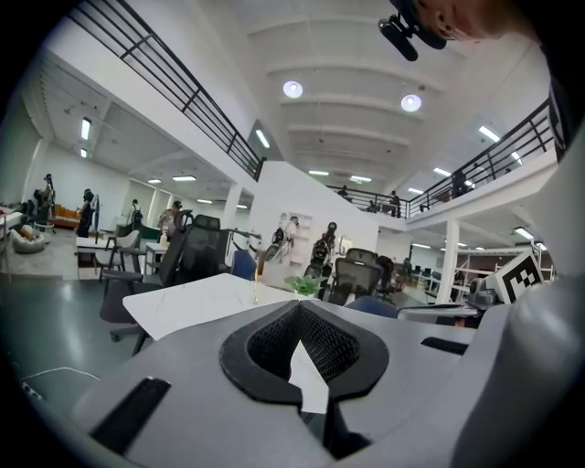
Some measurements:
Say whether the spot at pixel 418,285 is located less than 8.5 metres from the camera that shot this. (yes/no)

Yes

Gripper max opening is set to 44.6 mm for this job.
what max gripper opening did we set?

The max gripper opening is set to 44.6 mm.

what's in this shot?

A fisheye view past a dark gripper of a large white-walled workspace with tables, office chairs and a railed upper level.

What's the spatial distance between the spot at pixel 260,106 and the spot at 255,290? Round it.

5.1 metres

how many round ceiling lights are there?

There are two round ceiling lights.

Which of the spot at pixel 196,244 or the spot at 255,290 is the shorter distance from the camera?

The spot at 255,290

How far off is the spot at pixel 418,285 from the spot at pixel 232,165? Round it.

8.7 metres

